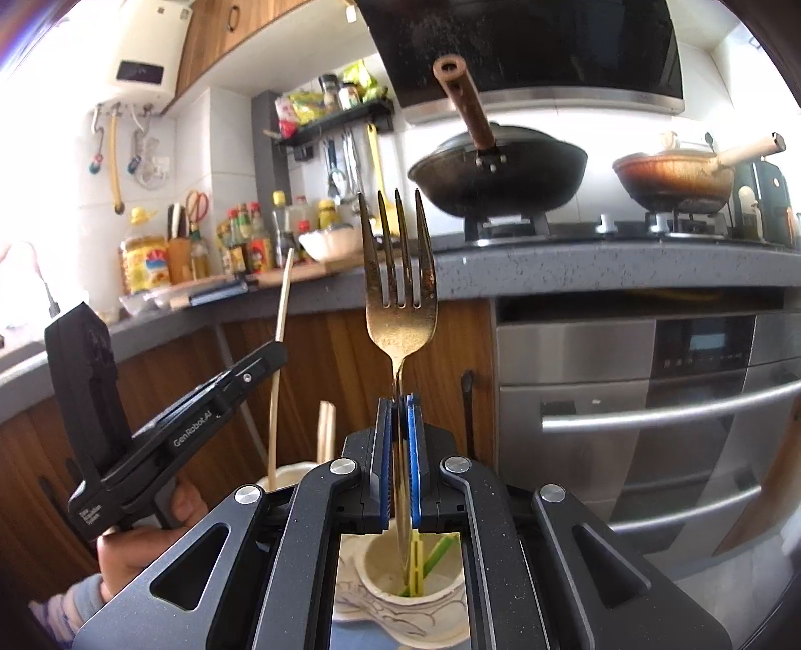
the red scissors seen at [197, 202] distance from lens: 74.9 cm
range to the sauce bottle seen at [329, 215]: 91.1 cm
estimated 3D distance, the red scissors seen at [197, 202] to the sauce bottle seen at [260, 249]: 29.3 cm
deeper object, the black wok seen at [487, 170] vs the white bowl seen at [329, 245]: The white bowl
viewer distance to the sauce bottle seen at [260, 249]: 79.4 cm
